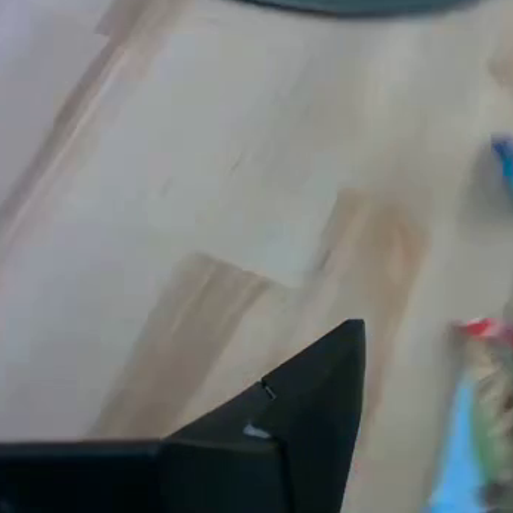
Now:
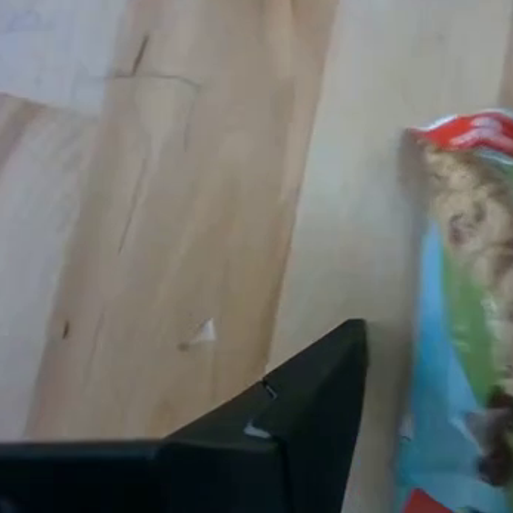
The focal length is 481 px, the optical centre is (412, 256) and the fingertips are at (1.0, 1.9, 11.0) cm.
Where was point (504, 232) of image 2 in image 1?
[506, 390]
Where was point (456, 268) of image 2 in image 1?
[478, 407]
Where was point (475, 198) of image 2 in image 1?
[494, 370]
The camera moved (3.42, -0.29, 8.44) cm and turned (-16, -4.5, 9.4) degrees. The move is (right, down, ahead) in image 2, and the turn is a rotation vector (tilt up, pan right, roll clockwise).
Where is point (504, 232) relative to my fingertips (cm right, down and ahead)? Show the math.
Match in image 1: (506, 390)
Lens distortion: small
With the camera's turn undone = (506, 390) rotated by (16, 4.5, -9.4) degrees = (552, 234)
Parallax in x = 552 − 504 = 48 px
Pixels from centre = 552 − 412 = 140 px
Depth = (focal length × move right − pixels from centre × move ahead) ÷ parallax = (481 × 3.42 − 140 × 8.44) ÷ 48 = (1645.02 − 1181.6) ÷ 48 = 463.42 ÷ 48 = 9.7 cm
Right of the camera = (x − centre x) × depth ÷ focal length = (504 − 412) × 9.7 ÷ 481 = 1.9 cm
Down from the camera = (y − centre y) × depth ÷ focal length = (232 − 256) × 9.7 ÷ 481 = -0.5 cm
Offset = (right, down, depth) − fingertips = (1.9, -0.5, 9.7) − (1.0, 1.9, 11.0) = (0.9, -2.4, -1.3) cm
Is that point where the fingertips would close? no
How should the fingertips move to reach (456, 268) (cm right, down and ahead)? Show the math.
Match in image 1: (478, 407)
Lens distortion: small
With the camera's turn undone = (478, 407) rotated by (16, 4.5, -9.4) degrees = (526, 254)
Parallax in x = 526 − 456 = 70 px
Pixels from centre = 526 − 412 = 114 px
Depth = (focal length × move right − pixels from centre × move ahead) ÷ parallax = (481 × 3.42 − 114 × 8.44) ÷ 70 = (1645.02 − 962.16) ÷ 70 = 682.86 ÷ 70 = 9.8 cm
Right of the camera = (x − centre x) × depth ÷ focal length = (456 − 412) × 9.8 ÷ 481 = 0.9 cm
Down from the camera = (y − centre y) × depth ÷ focal length = (268 − 256) × 9.8 ÷ 481 = 0.2 cm
Offset = (right, down, depth) − fingertips = (0.9, 0.2, 9.8) − (1.0, 1.9, 11.0) = (-0.1, -1.7, -1.2) cm
Is that point where the fingertips would close? no
